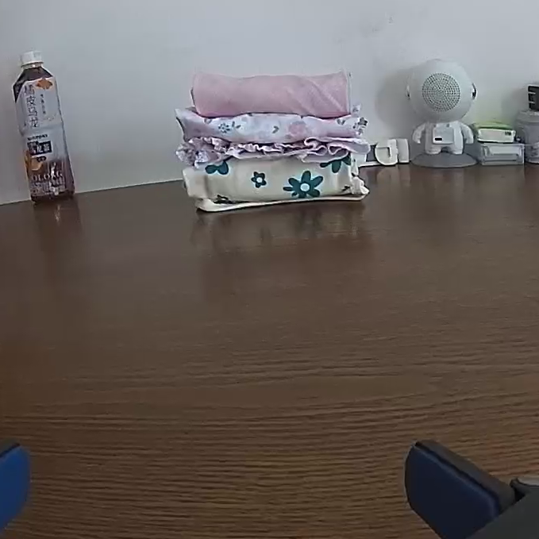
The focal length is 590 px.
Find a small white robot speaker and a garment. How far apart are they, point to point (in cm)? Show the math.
Small white robot speaker: pixel (441, 93), depth: about 64.8 cm
Garment: pixel (217, 96), depth: about 53.4 cm
Difference across the image: about 27.7 cm
Depth difference = 64.8 - 53.4 = 11.4 cm
Distance = sqrt(difference across the image^2 + depth difference^2) = sqrt(27.7^2 + 11.4^2) = 30.0 cm
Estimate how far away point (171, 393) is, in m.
0.261
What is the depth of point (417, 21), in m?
0.682
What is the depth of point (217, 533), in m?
0.176
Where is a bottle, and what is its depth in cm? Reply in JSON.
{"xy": [36, 96], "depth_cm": 74.4}
